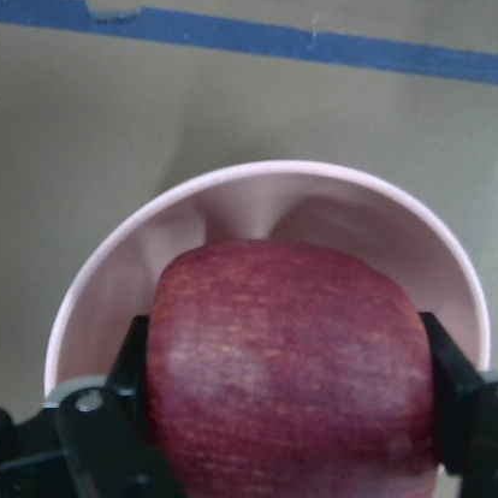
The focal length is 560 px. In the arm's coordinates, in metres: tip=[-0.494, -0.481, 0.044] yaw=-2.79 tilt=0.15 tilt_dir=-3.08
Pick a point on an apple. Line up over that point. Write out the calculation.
Apple: at (289, 371)
Going straight down, the gripper lands at: (282, 343)
Error right in the picture ≈ -0.005 m
Error up in the picture ≈ 0.012 m, after correcting for the viewing angle (in raw pixels, the point is below the landing spot)
Picture right, in the arm's axes = (cos(yaw), sin(yaw)) = (cos(-2.79), sin(-2.79)) = (-0.939, -0.344)
Picture up, in the arm's axes = (-sin(yaw), cos(yaw)) = (0.344, -0.939)
Move = error right × picture right + error up × picture up = -0.005 × (-0.939, -0.344) + 0.012 × (0.344, -0.939) = (0.009, -0.010) m
Goal = tip + move = (-0.494, -0.481) + (0.009, -0.010) = (-0.485, -0.491) m
Distance to move = √(0.009² + (-0.010)²) = 0.013 m
Lined up before the move (within 0.02 m)? 0.013 < 0.02, so yes
